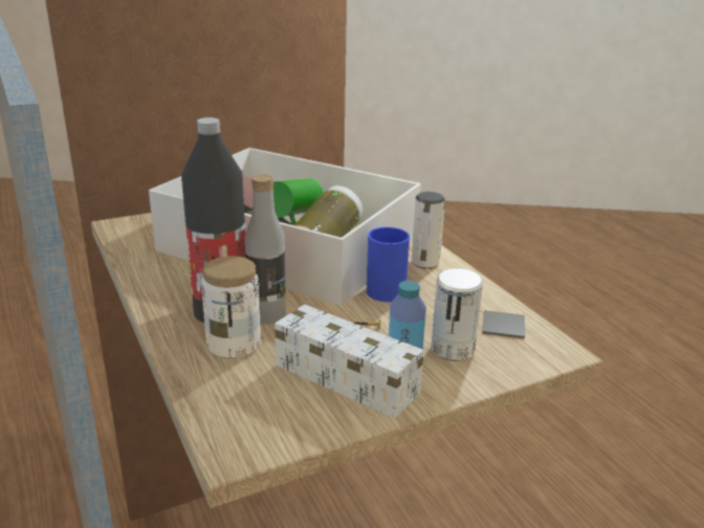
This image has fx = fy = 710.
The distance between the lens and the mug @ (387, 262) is 1159 mm.
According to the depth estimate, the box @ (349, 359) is 931 mm from the camera.
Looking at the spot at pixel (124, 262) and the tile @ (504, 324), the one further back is the spot at pixel (124, 262).
